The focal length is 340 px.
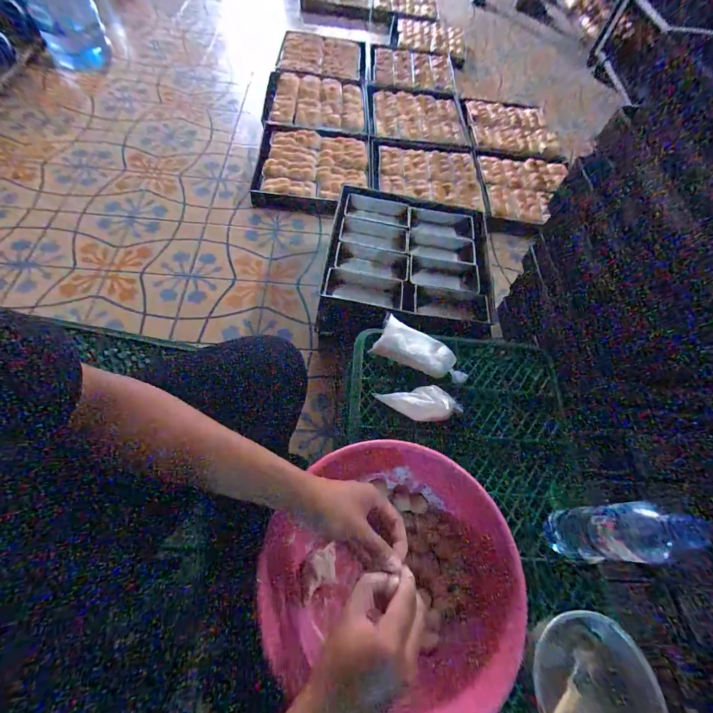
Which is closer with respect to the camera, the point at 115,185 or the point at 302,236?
the point at 302,236

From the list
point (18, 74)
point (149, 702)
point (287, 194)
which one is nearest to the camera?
point (149, 702)

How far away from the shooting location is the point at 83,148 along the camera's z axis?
1489 millimetres

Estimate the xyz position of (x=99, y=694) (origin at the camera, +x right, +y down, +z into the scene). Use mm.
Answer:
(-200, 263, 267)

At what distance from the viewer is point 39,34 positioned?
5.607 feet

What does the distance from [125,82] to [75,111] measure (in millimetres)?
295

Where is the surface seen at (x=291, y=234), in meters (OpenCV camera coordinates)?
(-0.234, -0.443, 1.243)

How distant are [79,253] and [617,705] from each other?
5.466 ft

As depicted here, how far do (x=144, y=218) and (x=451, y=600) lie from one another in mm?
1491

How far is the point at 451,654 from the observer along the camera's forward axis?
1.331ft

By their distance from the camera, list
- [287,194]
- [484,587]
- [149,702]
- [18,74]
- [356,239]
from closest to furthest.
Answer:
[149,702] < [484,587] < [356,239] < [287,194] < [18,74]

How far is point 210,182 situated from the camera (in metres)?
1.332

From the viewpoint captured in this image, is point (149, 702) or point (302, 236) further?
point (302, 236)

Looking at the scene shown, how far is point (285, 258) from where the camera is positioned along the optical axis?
3.908 feet

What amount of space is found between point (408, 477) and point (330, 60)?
236.6 centimetres

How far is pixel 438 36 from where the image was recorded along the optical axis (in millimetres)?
2135

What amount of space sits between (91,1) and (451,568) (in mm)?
2935

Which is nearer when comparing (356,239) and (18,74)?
(356,239)

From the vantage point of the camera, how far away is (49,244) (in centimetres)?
120.4

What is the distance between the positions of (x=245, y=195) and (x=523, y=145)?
1.252 m

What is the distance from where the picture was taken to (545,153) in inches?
63.60

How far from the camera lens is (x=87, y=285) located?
44.26 inches

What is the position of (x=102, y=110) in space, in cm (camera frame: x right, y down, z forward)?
(-125.9, -122.1, 170.3)
